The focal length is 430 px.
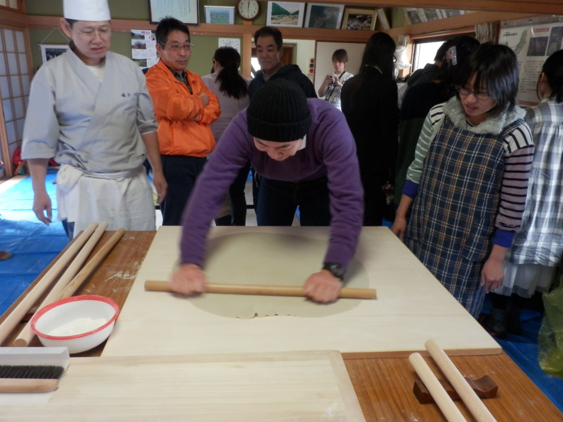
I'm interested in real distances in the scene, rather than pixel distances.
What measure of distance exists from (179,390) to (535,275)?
1881mm

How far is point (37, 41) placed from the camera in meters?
4.73

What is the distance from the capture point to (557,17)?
2234 millimetres

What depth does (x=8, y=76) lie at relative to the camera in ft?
14.3

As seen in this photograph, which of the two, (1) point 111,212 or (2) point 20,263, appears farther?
(2) point 20,263

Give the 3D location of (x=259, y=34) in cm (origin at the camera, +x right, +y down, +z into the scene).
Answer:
(-11, -89, 213)

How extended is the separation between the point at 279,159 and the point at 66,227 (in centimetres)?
105

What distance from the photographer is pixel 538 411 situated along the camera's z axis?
0.70 meters

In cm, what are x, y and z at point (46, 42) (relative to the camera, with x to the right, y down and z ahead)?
(-265, -190, 475)

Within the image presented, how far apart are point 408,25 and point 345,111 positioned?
8.18 ft

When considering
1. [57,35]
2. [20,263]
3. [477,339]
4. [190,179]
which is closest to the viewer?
[477,339]

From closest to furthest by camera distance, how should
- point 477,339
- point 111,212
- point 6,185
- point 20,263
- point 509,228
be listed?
point 477,339
point 509,228
point 111,212
point 20,263
point 6,185

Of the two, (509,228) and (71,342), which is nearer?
(71,342)

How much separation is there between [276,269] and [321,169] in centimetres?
43

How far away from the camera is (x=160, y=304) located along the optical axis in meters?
0.95

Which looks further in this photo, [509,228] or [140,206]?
[140,206]

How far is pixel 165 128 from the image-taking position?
194 centimetres

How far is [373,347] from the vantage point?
0.83 m

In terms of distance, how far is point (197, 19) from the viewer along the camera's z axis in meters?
4.62

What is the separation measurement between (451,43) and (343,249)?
1.29 m

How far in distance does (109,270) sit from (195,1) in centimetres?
422

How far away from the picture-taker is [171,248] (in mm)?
1235

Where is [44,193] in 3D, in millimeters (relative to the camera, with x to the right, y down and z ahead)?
(-847, -63, 1509)
